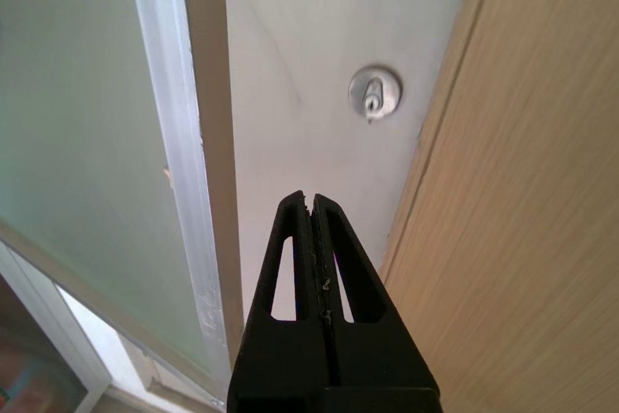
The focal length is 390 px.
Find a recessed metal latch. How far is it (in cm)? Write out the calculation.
Pixel: (374, 85)
Endpoints: (352, 107), (396, 77)
Size in the image = √((396 − 352)² + (107 − 77)²) = 53 px
Real size ≈ 4.8 cm
Distance = focal length × real size / size in the image = 390 × 4.8 / 53 = 35.3 cm
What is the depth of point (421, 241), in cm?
26.4
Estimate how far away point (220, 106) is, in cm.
16.1
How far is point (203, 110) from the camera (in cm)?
15.3
